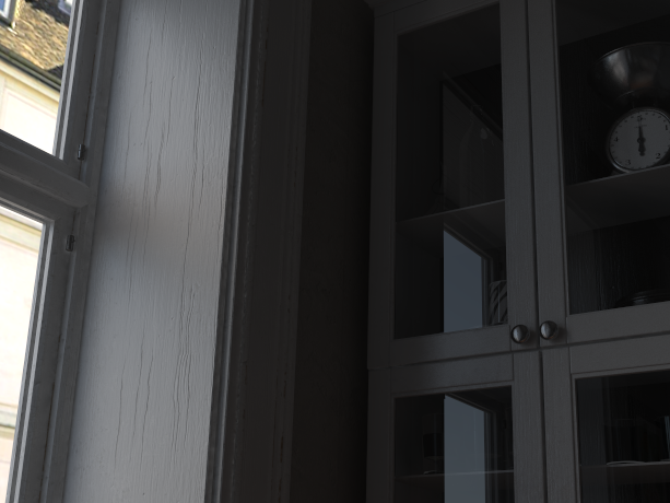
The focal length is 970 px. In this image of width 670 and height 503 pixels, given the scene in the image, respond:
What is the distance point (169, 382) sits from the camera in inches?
72.0

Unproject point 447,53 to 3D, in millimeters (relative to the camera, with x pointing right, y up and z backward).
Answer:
(264, 464, -2291)

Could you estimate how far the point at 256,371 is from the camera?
72.4 inches

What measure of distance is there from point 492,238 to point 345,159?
1.47 ft

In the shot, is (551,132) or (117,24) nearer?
(551,132)

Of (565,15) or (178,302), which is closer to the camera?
(178,302)

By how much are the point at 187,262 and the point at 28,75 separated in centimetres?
537

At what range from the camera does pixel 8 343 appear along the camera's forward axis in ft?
20.4

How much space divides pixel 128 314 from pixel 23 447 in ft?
1.08

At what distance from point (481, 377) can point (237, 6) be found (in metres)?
0.93

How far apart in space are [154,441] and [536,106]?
106 centimetres

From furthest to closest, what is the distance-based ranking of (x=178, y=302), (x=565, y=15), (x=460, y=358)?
1. (x=565, y=15)
2. (x=460, y=358)
3. (x=178, y=302)

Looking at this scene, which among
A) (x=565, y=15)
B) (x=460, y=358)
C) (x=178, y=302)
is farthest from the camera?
(x=565, y=15)

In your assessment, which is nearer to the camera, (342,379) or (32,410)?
(32,410)

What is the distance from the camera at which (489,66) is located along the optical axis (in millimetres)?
2211

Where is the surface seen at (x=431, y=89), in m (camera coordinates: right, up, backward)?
(0.22, 0.38, -2.28)

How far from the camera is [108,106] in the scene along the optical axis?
2.20 meters

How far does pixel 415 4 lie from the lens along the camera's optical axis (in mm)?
2376

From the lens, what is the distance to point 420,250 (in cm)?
216

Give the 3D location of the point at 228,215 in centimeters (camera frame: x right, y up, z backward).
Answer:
(-21, 7, -189)

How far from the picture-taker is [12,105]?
6619mm

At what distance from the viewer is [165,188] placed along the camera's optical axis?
79.0 inches

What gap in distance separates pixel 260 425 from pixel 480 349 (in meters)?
0.49
